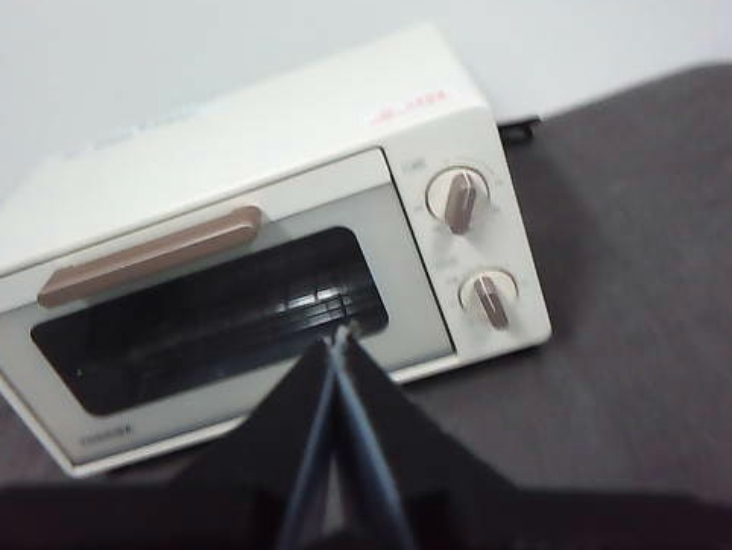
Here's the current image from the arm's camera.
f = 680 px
### The handle at (82, 280) closer than 0.13 m to the fingertips? Reply YES or NO.
NO

